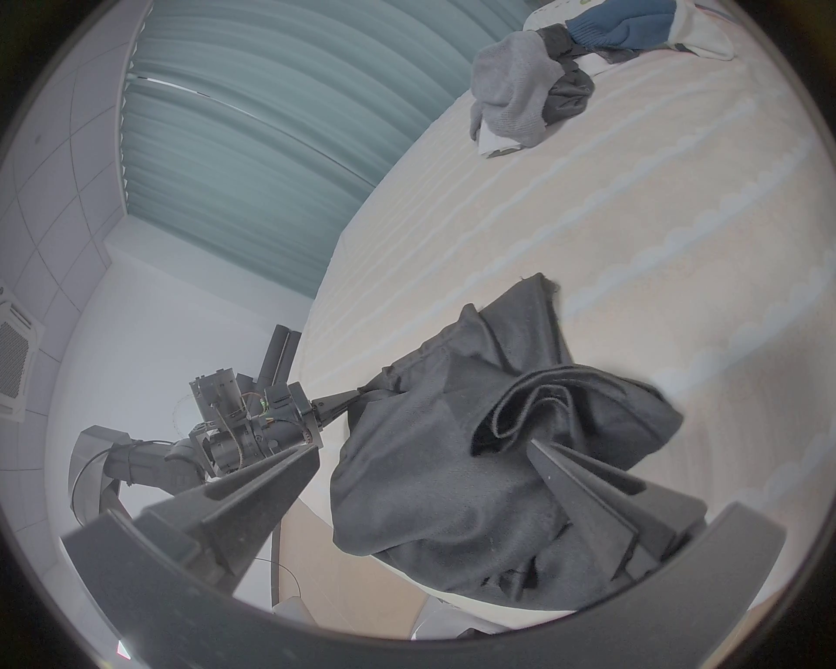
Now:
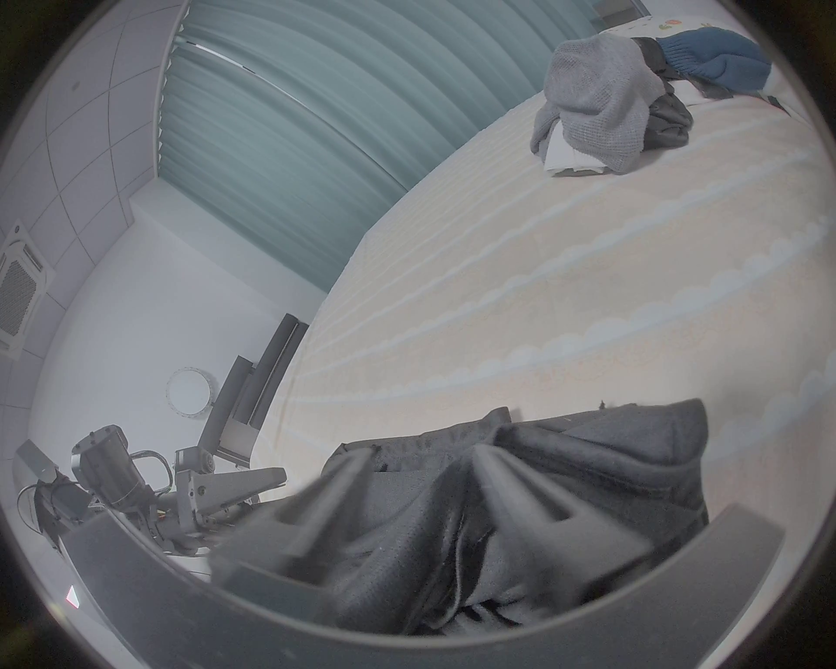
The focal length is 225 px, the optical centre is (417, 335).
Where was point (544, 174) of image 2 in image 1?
[480, 157]
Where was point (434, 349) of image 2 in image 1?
[417, 296]
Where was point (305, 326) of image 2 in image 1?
[296, 333]
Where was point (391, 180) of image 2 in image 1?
[358, 180]
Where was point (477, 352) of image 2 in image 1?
[445, 286]
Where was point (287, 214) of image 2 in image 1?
[262, 228]
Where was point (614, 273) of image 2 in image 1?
[522, 214]
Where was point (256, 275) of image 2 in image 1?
[241, 293]
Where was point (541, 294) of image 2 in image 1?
[480, 240]
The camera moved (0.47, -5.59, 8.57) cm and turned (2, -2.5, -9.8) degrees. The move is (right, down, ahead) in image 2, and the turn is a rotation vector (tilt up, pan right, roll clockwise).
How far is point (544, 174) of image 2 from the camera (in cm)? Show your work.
Match in image 1: (480, 157)
Lens distortion: too large to triangulate
Depth by eye ≈ 24.0 cm
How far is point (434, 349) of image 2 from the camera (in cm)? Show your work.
Match in image 1: (417, 296)
Lens distortion: small
With the camera's turn undone = (417, 296) rotated by (-2, 2.5, 9.8) degrees = (433, 305)
Disparity in y = 305 - 349 = -44 px
Pixels from centre = 305 - 335 = -30 px
Depth = (focal length * move down - pixels from centre * move ahead) / disparity = (225 * (-5.59) - (-30) * 8.57) / (-44) = (-1257.75 - (-257.1)) / (-44) = -1000.65 / (-44) = 22.7 cm
